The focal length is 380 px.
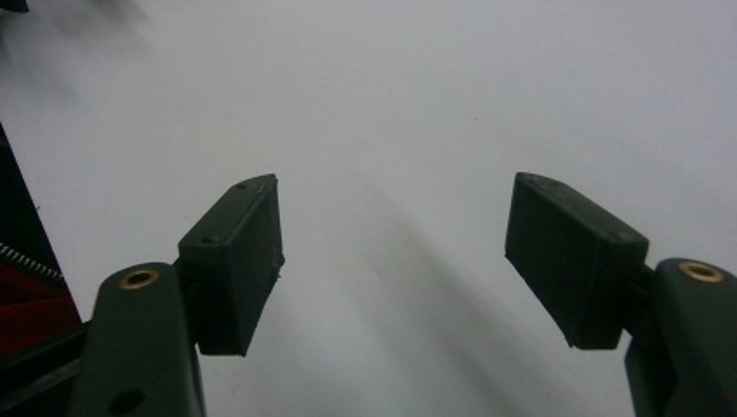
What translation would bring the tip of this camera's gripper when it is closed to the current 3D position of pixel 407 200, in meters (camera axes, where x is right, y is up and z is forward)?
(0.008, 0.012, 0.044)

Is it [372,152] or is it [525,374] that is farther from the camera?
[372,152]

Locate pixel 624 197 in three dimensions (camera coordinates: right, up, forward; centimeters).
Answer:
(10.2, 0.5, 14.8)

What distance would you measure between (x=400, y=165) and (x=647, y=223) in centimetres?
9.8

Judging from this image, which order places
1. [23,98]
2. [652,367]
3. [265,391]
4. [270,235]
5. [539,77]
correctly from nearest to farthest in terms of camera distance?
[652,367] → [270,235] → [265,391] → [539,77] → [23,98]

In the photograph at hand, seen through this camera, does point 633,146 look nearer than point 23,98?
Yes

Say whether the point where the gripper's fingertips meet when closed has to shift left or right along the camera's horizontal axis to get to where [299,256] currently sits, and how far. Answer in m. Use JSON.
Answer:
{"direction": "left", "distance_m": 0.036}

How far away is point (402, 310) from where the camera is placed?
13.4cm

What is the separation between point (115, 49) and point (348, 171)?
21.0cm

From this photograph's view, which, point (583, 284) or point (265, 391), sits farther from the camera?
point (265, 391)

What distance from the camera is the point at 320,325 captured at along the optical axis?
13.6 cm

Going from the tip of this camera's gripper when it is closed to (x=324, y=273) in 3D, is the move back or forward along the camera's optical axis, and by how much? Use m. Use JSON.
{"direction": "forward", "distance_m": 0.033}

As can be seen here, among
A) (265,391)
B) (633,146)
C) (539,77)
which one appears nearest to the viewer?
(265,391)

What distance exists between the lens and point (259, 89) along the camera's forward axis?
0.21m

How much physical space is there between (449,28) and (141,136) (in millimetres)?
182

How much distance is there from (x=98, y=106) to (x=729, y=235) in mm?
318

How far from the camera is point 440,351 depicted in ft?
0.41

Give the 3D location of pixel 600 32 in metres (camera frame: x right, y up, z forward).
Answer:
(0.122, 0.093, 0.195)

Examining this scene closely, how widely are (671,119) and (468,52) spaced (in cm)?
9.8

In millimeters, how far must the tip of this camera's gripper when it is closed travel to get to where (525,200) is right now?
37

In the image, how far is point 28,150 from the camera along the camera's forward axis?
21.8 cm

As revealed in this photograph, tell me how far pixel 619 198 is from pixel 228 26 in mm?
245

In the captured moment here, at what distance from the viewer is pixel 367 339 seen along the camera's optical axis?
0.13 m

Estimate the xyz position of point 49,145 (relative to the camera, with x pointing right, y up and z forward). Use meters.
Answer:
(-0.184, 0.037, 0.217)

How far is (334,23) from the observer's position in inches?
9.04

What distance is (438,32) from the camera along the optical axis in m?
0.21

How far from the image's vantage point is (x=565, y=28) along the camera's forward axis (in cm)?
20.0
